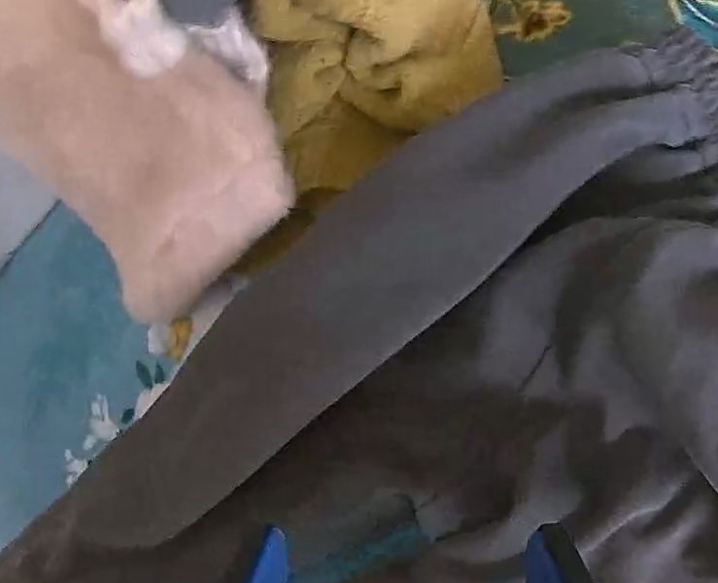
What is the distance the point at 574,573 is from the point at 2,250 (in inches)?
20.30

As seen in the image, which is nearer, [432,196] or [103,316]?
[432,196]

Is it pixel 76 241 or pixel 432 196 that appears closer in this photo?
pixel 432 196

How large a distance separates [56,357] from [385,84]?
1.068 feet

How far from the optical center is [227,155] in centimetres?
27.6

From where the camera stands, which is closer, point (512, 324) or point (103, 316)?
point (512, 324)

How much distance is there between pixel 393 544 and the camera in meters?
0.30

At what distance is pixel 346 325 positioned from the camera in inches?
9.40

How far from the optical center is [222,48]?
0.25m

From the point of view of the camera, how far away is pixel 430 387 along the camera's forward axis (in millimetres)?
280

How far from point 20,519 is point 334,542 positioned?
0.32 m

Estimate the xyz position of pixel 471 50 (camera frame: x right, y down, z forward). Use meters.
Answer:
(0.057, -0.130, 0.298)

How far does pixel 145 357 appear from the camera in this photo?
15.48 inches

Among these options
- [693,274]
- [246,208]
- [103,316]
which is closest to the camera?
[693,274]

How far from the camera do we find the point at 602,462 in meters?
0.25

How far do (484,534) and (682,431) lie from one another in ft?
0.35

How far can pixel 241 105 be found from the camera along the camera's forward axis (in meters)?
0.27

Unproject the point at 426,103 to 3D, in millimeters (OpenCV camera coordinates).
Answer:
(32, -95, 289)

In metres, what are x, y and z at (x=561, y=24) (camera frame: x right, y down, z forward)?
(0.112, -0.157, 0.308)

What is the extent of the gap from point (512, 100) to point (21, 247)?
1.399 feet

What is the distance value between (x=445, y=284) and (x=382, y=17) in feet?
0.41

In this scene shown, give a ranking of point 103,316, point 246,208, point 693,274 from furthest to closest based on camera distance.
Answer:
1. point 103,316
2. point 246,208
3. point 693,274

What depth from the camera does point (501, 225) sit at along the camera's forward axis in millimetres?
237
